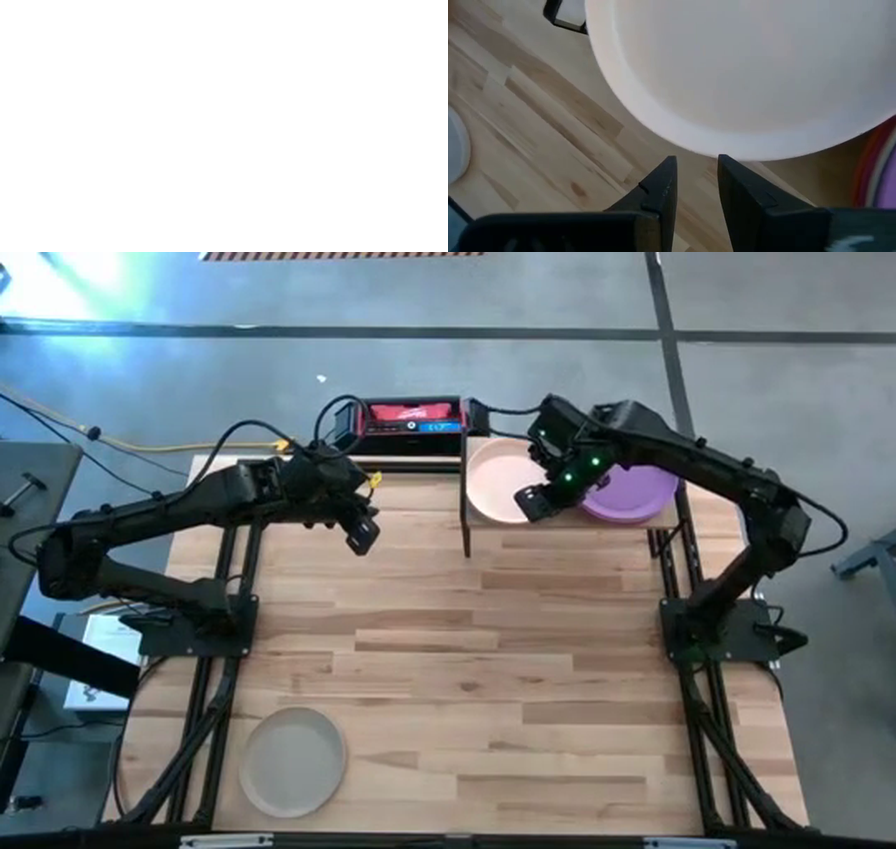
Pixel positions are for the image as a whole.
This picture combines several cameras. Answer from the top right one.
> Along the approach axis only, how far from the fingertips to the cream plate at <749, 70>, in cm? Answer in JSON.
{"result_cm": 5.4}
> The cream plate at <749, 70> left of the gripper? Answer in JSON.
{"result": false}
